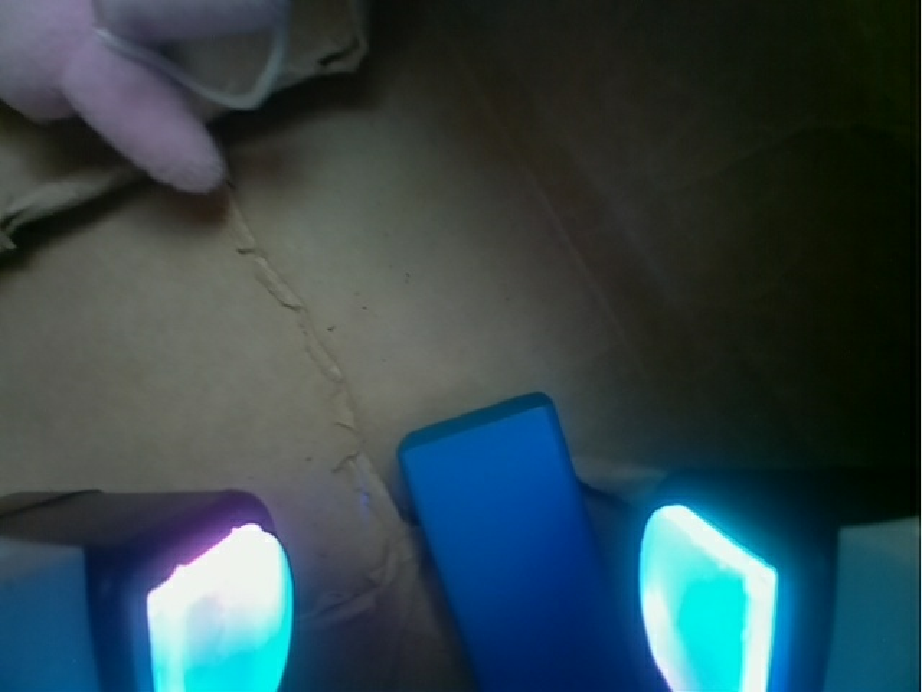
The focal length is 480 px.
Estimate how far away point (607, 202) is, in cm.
10.6
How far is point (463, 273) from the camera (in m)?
0.116
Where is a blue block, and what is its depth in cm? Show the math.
Position in the image: (491, 479)
Edges: (445, 583), (591, 535)
Apparent size = sqrt((591 - 445)^2 + (583 - 535)^2) = 154 px
True size ≈ 3.0 cm
Depth = focal length * true size / apparent size = 480 * 3.0 / 154 = 9.4 cm
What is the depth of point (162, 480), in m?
0.106
